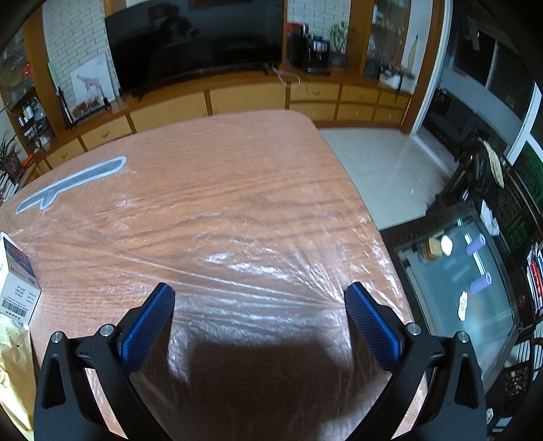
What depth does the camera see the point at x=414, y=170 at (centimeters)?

131.5 cm

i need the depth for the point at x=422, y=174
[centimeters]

129.2 cm

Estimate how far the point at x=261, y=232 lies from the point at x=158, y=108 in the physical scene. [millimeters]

1406 mm

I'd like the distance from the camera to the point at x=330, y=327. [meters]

0.098 m

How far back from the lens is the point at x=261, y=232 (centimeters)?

13.0 cm

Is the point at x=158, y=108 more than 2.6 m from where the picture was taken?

no

